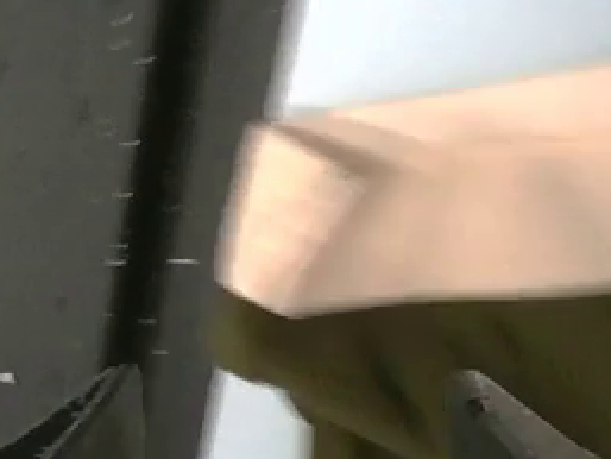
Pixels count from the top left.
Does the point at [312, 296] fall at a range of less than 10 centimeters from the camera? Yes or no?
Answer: No
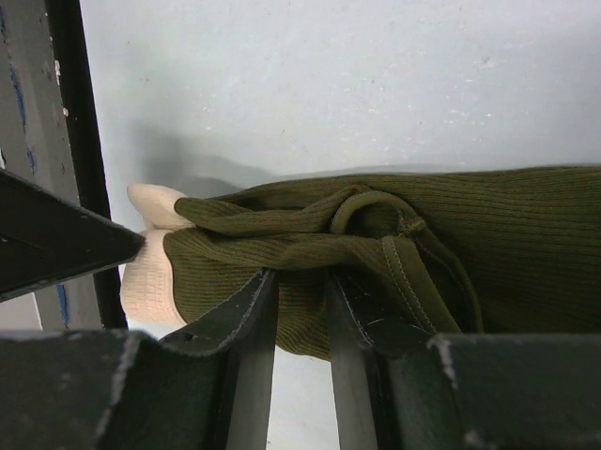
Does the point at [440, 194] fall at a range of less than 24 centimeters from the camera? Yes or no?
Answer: Yes
